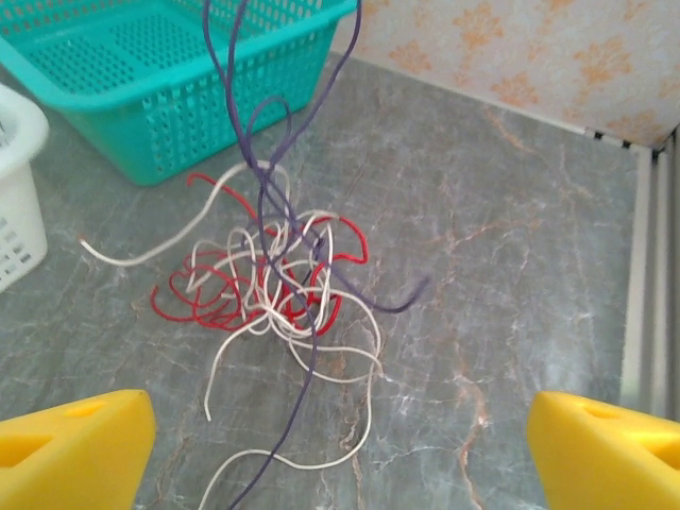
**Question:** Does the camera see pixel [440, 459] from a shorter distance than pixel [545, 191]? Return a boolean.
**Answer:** true

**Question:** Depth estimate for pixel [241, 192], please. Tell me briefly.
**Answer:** Pixel [241, 192] sits 34.4 cm from the camera.

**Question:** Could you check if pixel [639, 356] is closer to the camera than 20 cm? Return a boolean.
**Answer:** false

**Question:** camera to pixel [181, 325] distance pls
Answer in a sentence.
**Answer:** As far as I can tell, pixel [181, 325] is 26.9 cm from the camera.

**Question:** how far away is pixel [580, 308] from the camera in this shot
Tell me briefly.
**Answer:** The distance from the camera to pixel [580, 308] is 29.8 cm.

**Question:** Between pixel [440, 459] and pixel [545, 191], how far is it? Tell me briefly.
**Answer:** From pixel [545, 191] to pixel [440, 459] it is 25.6 cm.

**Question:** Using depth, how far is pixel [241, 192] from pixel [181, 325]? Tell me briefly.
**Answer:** From pixel [241, 192] to pixel [181, 325] it is 12.5 cm.

